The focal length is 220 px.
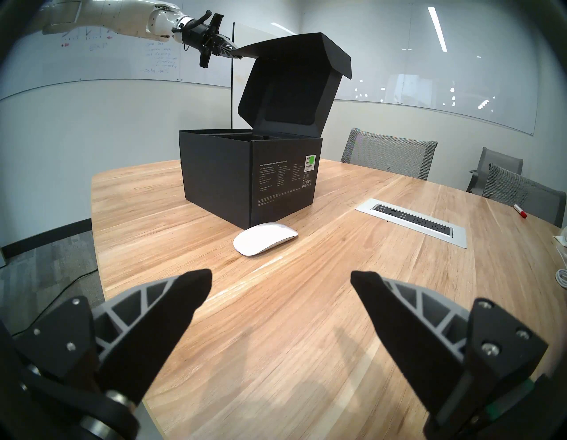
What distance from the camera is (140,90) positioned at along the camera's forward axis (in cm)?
167.9

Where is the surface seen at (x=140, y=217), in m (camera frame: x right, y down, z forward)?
(-0.273, 0.005, 0.396)

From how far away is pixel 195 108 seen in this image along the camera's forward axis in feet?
6.819

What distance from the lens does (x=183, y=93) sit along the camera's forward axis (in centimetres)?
194.3

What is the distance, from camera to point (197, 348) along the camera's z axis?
18.0 centimetres

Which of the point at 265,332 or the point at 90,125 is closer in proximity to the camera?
the point at 265,332

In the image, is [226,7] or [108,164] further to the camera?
[226,7]

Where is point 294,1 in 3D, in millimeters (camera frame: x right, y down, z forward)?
(189, -2812, 2376)

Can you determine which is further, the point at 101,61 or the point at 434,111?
the point at 434,111

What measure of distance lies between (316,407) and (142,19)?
2.790 ft

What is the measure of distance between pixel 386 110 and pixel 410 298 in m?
2.794

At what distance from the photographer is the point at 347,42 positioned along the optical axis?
2325mm

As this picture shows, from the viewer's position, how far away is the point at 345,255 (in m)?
0.332

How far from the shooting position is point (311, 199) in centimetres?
50.6

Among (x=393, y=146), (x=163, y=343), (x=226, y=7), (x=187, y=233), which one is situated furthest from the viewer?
(x=226, y=7)

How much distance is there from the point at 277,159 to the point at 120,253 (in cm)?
28.6

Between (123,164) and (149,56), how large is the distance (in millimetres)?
994

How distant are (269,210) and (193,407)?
30.5cm

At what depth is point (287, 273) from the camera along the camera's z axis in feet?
0.937

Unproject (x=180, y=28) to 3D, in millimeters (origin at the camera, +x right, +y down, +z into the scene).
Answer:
(-258, -479, 467)

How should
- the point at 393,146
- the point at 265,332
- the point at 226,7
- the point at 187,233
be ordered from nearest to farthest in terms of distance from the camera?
the point at 265,332 → the point at 187,233 → the point at 393,146 → the point at 226,7

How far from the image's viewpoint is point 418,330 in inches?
2.35

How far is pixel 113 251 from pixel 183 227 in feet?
0.382
